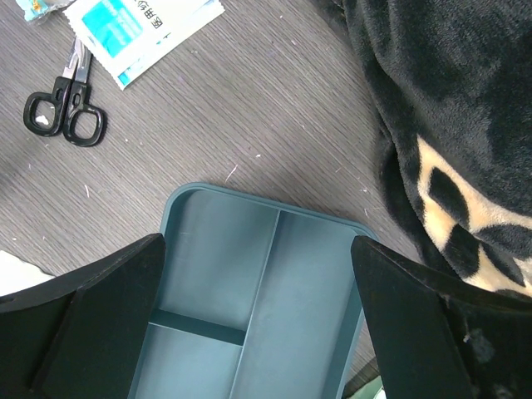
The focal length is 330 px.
the darker blue-teal divided tray near column 258, row 317 camera depth	0.259 metres
